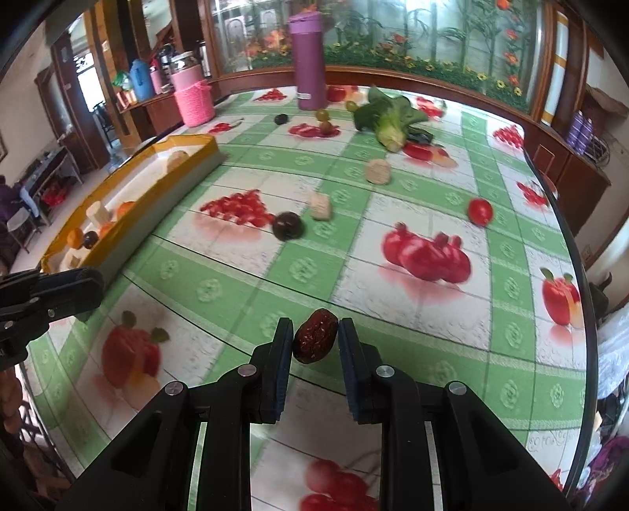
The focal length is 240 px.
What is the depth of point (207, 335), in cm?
16.5
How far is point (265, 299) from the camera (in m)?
0.182
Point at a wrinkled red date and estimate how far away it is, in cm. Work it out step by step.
Pixel: (315, 341)
Edges: (295, 359), (336, 316)
Apparent span = √((336 - 295)² + (359 - 316)²) = 59 px
True span ≈ 3.0 cm
Depth = focal length · true span / apparent span = 240 · 3.0 / 59 = 12.2 cm
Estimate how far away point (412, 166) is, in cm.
28.2
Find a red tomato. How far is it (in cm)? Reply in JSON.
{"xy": [480, 211], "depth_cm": 20.2}
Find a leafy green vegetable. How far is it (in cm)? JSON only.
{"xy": [389, 118], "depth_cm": 29.1}
